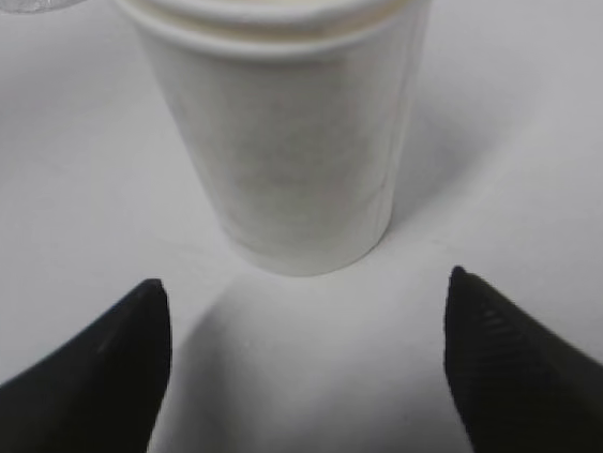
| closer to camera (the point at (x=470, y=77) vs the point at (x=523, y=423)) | The point at (x=523, y=423) |
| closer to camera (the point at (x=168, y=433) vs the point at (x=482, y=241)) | The point at (x=168, y=433) |
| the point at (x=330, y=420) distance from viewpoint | 5.0 inches |
